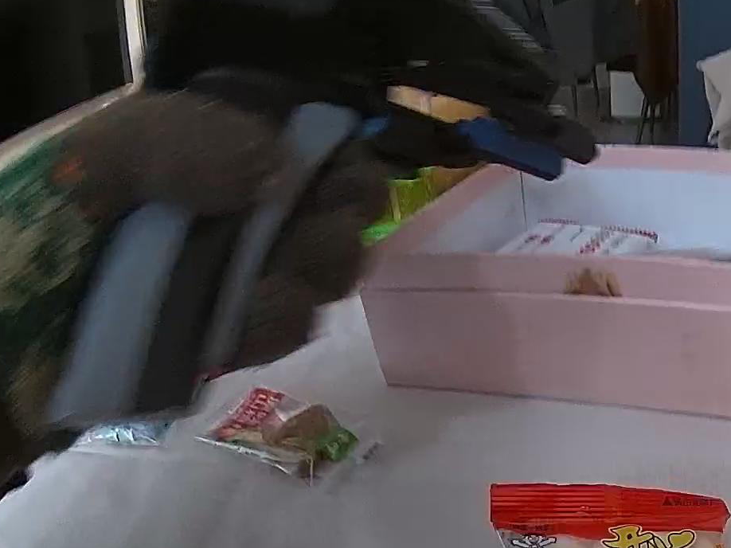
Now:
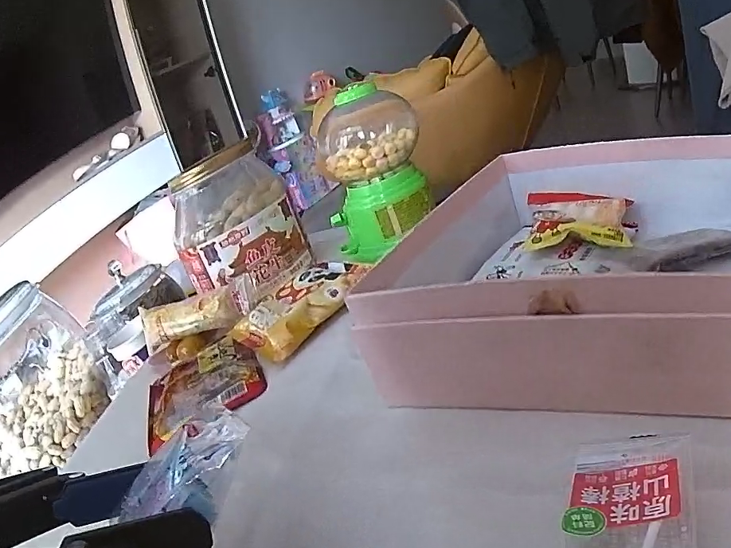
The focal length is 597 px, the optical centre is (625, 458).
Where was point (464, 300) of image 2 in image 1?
[493, 273]
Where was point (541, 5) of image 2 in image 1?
[544, 22]
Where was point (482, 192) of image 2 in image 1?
[498, 182]
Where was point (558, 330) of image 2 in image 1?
[594, 314]
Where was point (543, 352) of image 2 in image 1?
[572, 336]
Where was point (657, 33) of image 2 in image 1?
[649, 66]
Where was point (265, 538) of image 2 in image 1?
[243, 510]
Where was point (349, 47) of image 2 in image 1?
hidden
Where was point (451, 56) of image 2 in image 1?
hidden
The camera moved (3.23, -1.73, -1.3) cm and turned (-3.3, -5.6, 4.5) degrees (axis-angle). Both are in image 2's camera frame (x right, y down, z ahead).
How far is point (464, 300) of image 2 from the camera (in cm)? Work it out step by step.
In image 1: (493, 273)
Lens distortion: too large to triangulate
Depth by eye ≈ 24.0 cm
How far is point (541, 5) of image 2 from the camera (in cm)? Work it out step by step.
In image 1: (544, 22)
Lens distortion: too large to triangulate
Depth by eye ≈ 109.7 cm
